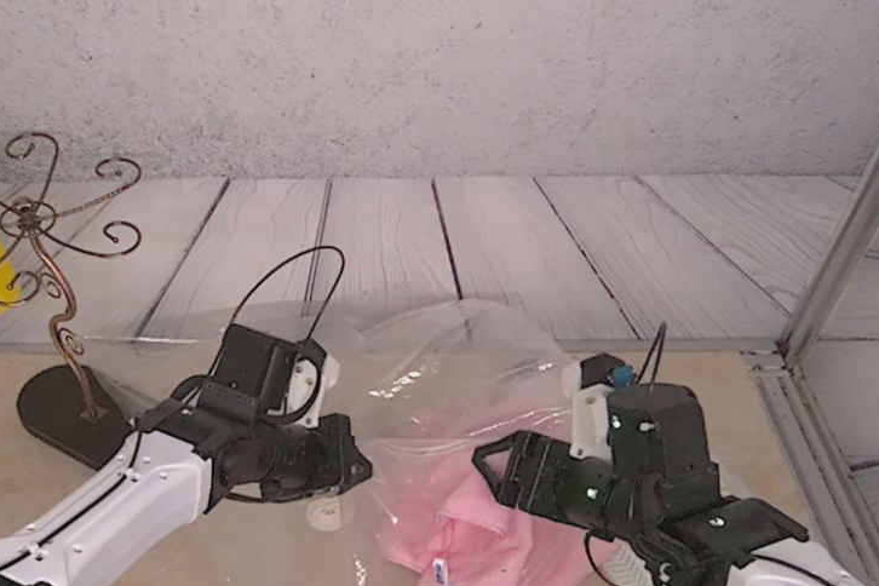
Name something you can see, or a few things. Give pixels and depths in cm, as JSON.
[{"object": "brown wire jewellery stand", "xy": [30, 217], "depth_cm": 92.0}]
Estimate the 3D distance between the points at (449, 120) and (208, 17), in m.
0.286
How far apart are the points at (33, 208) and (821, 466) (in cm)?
97.2
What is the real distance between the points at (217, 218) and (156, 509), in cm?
60.3
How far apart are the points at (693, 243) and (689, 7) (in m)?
0.312
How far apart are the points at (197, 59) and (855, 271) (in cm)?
84.2
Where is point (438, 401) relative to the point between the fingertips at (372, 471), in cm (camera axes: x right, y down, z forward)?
7.8, -7.0, 9.9
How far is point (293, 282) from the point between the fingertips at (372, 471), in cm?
23.3
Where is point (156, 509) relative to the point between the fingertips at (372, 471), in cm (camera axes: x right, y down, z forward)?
-16.1, 0.7, -28.5
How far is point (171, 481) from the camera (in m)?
0.618
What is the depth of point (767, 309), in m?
1.237
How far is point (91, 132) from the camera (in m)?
1.033
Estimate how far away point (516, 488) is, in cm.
77.3
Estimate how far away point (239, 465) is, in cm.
67.3
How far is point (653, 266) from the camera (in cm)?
118.5
